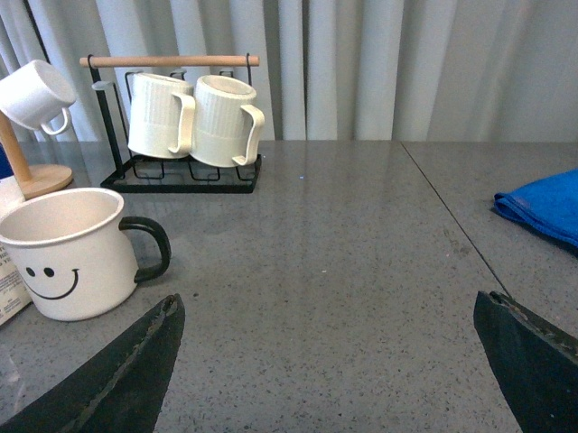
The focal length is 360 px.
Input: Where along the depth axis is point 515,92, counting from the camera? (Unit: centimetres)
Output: Somewhere near 70.4 cm.
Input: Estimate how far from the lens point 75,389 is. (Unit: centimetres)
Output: 6.5 cm from the camera.
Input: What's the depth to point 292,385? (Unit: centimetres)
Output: Estimated at 25.3 cm.
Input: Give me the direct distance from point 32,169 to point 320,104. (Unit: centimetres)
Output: About 51.5 cm apart.
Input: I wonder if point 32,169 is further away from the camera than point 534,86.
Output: no
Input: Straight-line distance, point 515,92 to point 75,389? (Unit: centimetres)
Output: I'd say 85.2 cm.
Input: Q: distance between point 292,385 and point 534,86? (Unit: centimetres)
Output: Around 74.8 cm.
